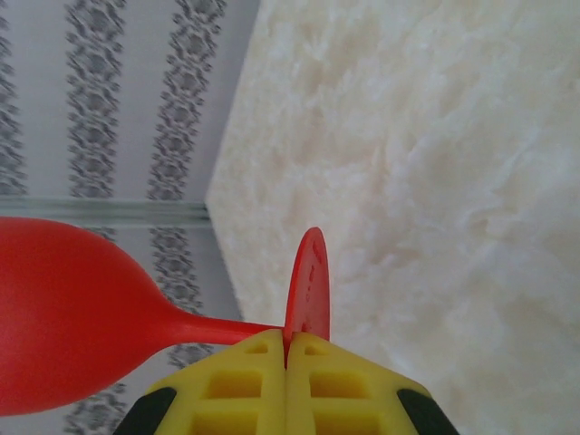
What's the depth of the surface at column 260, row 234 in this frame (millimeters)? About 494 millimeters.
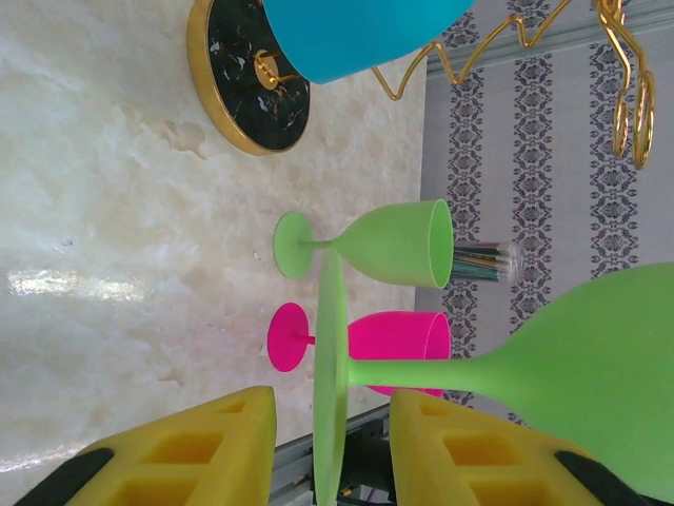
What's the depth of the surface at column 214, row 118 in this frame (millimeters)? About 354 millimeters.
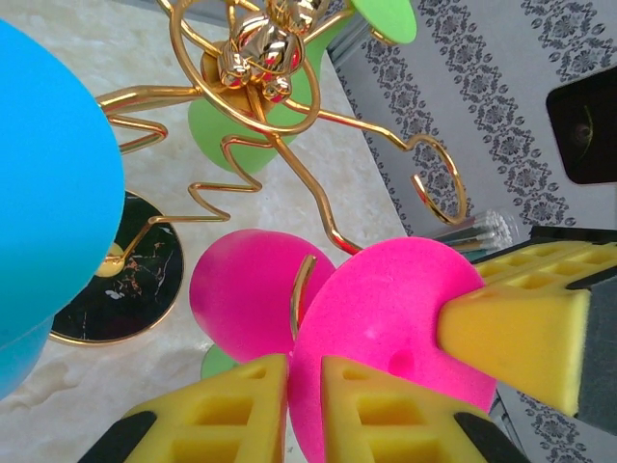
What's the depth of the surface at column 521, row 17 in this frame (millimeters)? About 581 millimeters.
